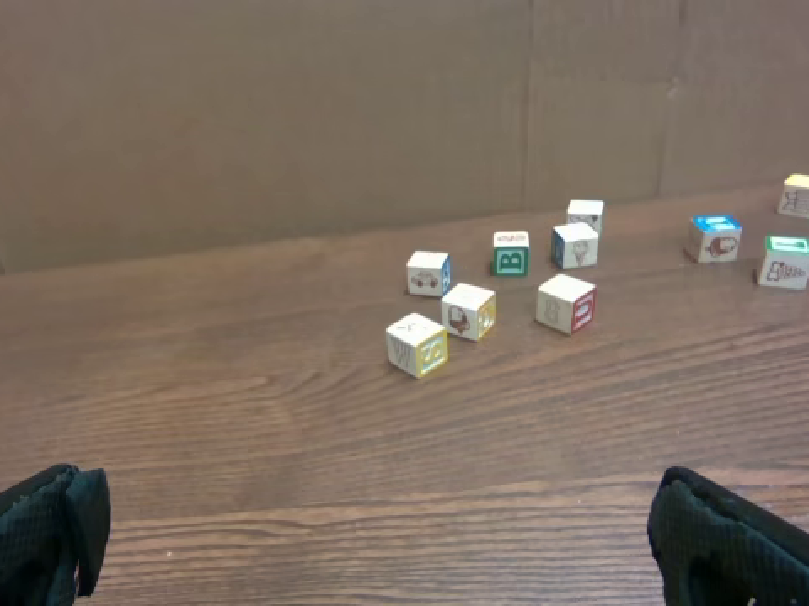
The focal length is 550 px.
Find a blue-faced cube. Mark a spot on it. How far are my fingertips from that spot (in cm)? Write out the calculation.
Where the fingertips would meet: pixel (353, 498), depth ≈ 9.5 cm
Blue-faced cube: pixel (713, 244), depth ≈ 45.6 cm
Ahead = object depth - fingertip depth = 45.6 - 9.5 = 36.1 cm
Right of the fingertips ≈ 29.9 cm
Down from the fingertips ≈ -8.4 cm
Total distance = √(ahead² + right² + down²) = √(36.1² + 29.9² + (-8.4)²) = 47.6 cm
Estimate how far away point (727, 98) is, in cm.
54.6
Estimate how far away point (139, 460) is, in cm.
34.8
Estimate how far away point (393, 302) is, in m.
0.476
